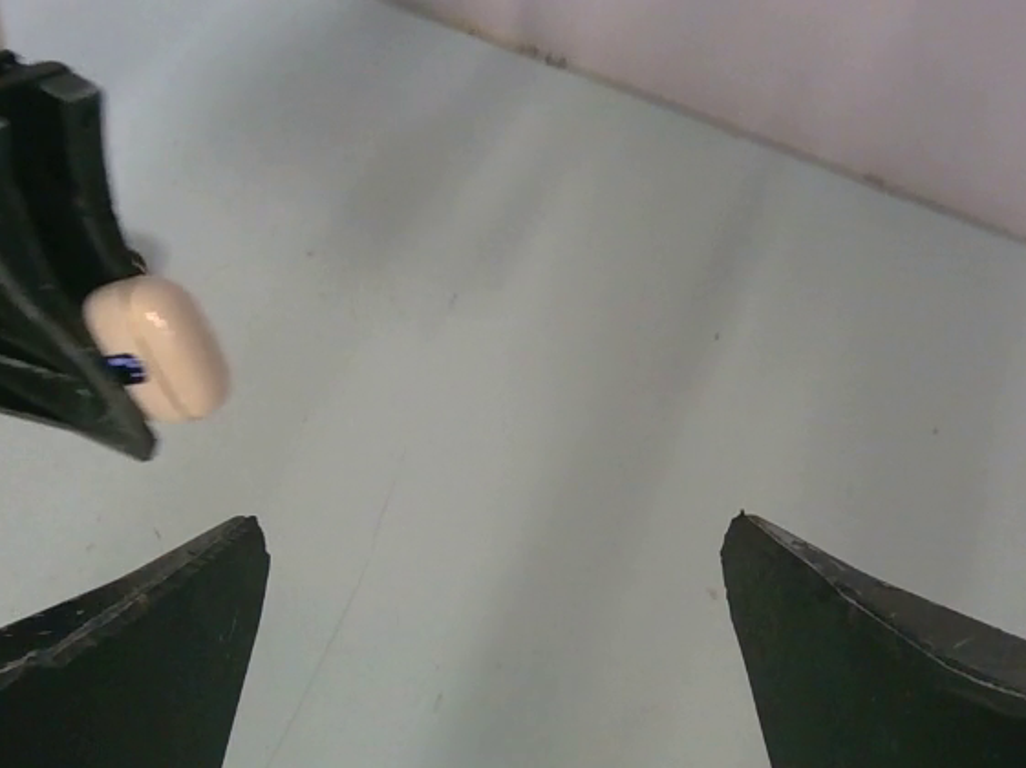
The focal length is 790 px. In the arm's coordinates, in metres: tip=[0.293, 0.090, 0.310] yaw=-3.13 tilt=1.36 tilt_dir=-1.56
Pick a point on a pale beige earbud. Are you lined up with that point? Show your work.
Pale beige earbud: pixel (149, 324)
Going straight down, the gripper lands at: (472, 733)
Error right in the image ≈ -0.114 m
Error up in the image ≈ 0.101 m
Image right, in the arm's axes = (cos(yaw), sin(yaw)) = (cos(-3.13), sin(-3.13)) = (-1.000, -0.012)
Image up, in the arm's axes = (-sin(yaw), cos(yaw)) = (0.012, -1.000)
Move = error right × image right + error up × image up = -0.114 × (-1.000, -0.012) + 0.101 × (0.012, -1.000) = (0.115, -0.100) m
Target = tip + move = (0.293, 0.090) + (0.115, -0.100) = (0.408, -0.010) m
Distance to move = √(0.115² + (-0.100)²) = 0.152 m
Lined up (within 0.02 m)? 0.152 ≥ 0.02, so no
